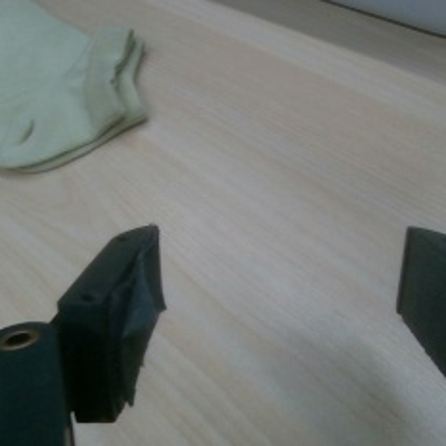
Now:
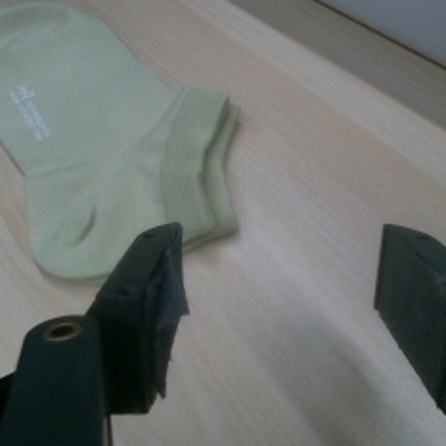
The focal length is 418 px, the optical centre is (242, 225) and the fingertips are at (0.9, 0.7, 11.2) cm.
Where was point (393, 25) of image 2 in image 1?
out of view
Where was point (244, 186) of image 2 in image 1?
[152, 93]
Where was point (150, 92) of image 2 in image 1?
[71, 41]
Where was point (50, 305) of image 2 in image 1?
[5, 192]
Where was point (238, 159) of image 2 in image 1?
[146, 76]
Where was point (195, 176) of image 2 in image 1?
[109, 82]
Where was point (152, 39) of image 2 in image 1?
[70, 5]
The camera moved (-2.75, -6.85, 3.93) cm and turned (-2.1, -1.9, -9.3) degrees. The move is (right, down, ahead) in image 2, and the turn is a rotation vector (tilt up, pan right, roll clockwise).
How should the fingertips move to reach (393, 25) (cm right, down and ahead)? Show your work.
Match in image 1: out of view, so can't triangulate
Estimated depth: about 19.7 cm
Right of the camera = (x - centre x) * depth / focal length = (393 - 242) * 19.7 / 418 = 7.1 cm
Down from the camera = (y - centre y) * depth / focal length = (25 - 225) * 19.7 / 418 = -9.4 cm
Offset = (right, down, depth) - fingertips = (7.1, -9.4, 19.7) - (0.9, 0.7, 11.2) = (6.2, -10.1, 8.5) cm
Between the fingers? no
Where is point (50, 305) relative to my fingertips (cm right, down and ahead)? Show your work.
Match in image 1: (5, 192)
Lens distortion: small
With the camera's turn undone = (5, 192) rotated by (2.1, 1.9, 9.3) degrees = (31, 141)
Disparity in y = 141 - 305 = -164 px
Pixels from centre = 141 - 225 = -84 px
Depth = (focal length * move down - pixels from centre * move ahead) / disparity = (418 * (-6.85) - (-84) * 3.93) / (-164) = (-2863.3 - (-330.12)) / (-164) = -2533.18 / (-164) = 15.4 cm
Right of the camera = (x - centre x) * depth / focal length = (50 - 242) * 15.4 / 418 = -7.1 cm
Down from the camera = (y - centre y) * depth / focal length = (305 - 225) * 15.4 / 418 = 2.9 cm
Offset = (right, down, depth) - fingertips = (-7.1, 2.9, 15.4) - (0.9, 0.7, 11.2) = (-8.0, 2.2, 4.2) cm
Between the fingers? no
